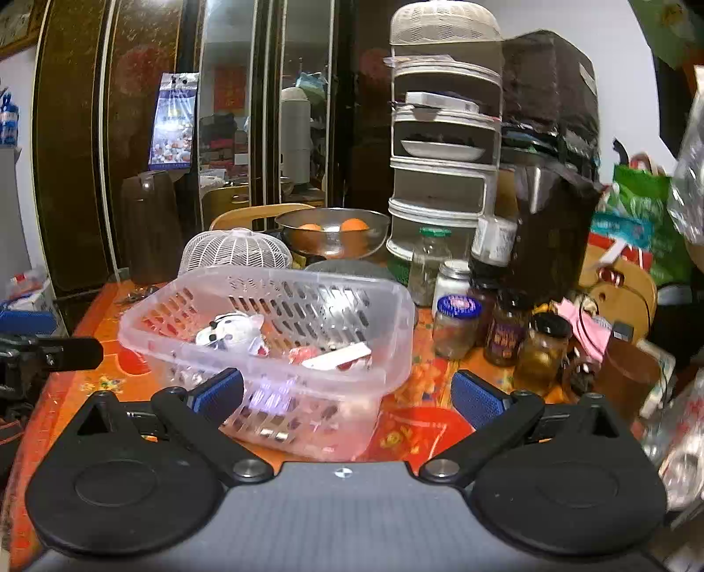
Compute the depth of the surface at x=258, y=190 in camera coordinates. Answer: 1.232 m.
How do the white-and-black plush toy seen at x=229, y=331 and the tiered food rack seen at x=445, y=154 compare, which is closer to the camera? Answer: The white-and-black plush toy.
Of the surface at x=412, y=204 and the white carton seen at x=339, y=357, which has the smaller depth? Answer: The white carton seen at x=339, y=357.
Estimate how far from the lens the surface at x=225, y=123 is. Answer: 1.050 m.
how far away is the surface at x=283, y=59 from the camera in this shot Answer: 1.019 m.
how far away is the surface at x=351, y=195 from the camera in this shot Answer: 1.378 m.
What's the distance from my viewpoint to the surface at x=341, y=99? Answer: 1.175 m.
